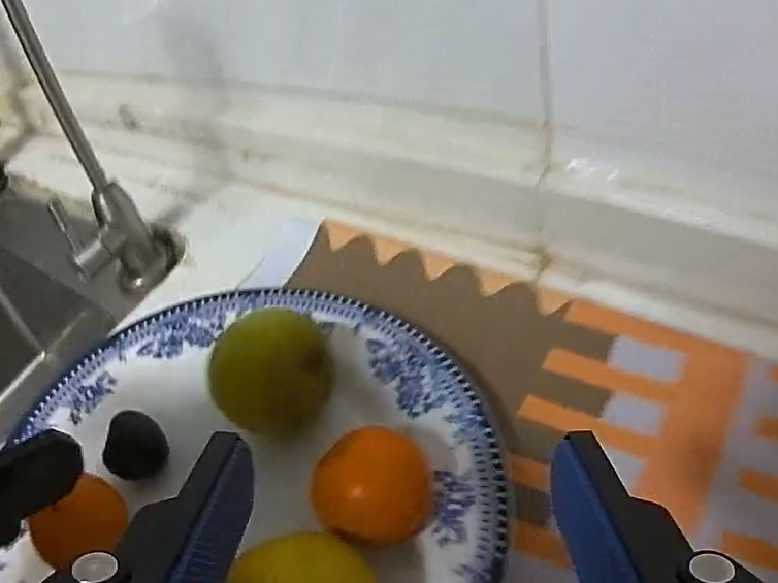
In the camera image, which way does the gripper travel when it goes straight from the faucet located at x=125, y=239 over to the yellow-green fruit located at x=268, y=365: left or right?
1. right
2. left
1
If the yellow-green fruit located at x=268, y=365 and the faucet traded places in a tray, with the yellow-green fruit located at x=268, y=365 moving to where the faucet is, which way in the image would the yellow-green fruit located at x=268, y=365 move, right or left?
1. left
2. right
1
Which of the faucet or the yellow-green fruit located at x=268, y=365 would a ball rolled straight from the camera at constant speed take longer to hit, if aimed at each in turn?
1. the faucet
2. the yellow-green fruit
1
